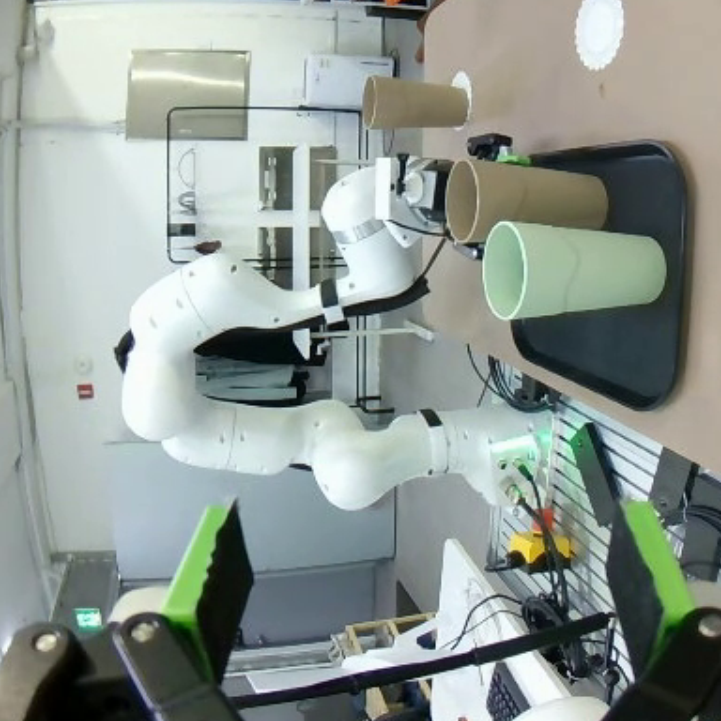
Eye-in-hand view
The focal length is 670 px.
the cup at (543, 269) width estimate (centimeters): 7
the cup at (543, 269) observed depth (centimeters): 55
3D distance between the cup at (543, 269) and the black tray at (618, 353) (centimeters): 19
